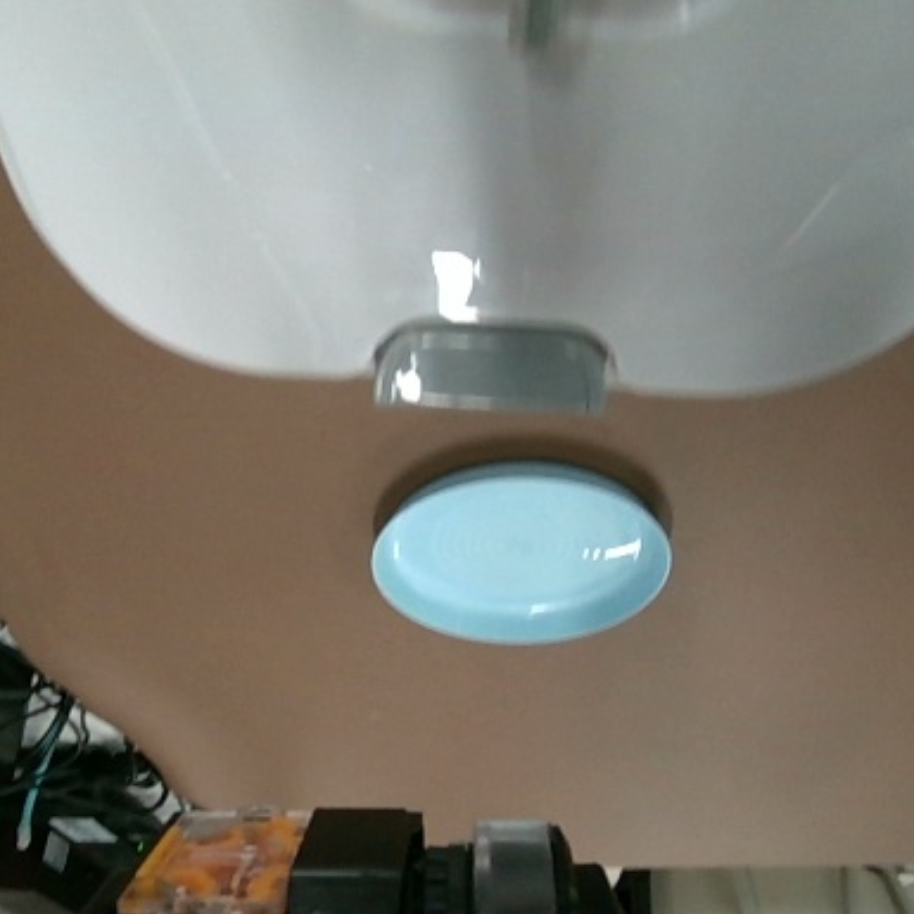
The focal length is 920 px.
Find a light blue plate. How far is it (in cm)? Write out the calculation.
Position in the image: (518, 549)
Endpoints: (373, 553), (670, 553)
Size in the image = 670 - 373 = 297 px
Real size ≈ 18.5 cm
Distance = focal length · real size / size in the image = 920 · 18.5 / 297 = 57.3 cm
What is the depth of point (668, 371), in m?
0.254
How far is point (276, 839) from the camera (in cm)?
14.4
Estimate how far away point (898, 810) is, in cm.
96.9
